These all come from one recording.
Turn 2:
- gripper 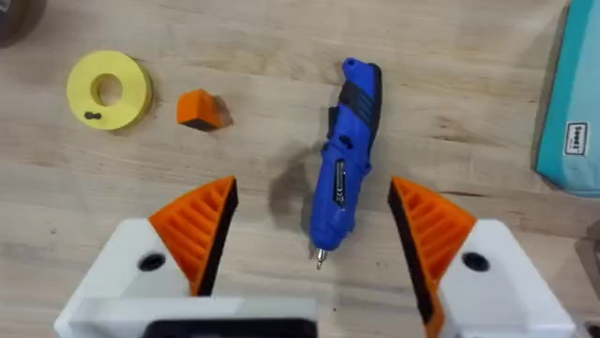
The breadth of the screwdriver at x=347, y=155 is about 5.4cm.
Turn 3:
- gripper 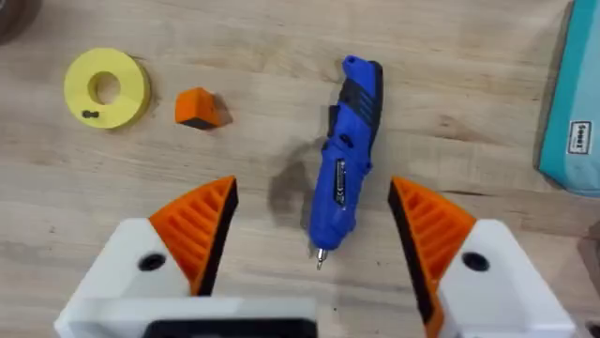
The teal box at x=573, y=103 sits 35.7cm from the camera.
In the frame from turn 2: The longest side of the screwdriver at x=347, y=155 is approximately 20.1cm.
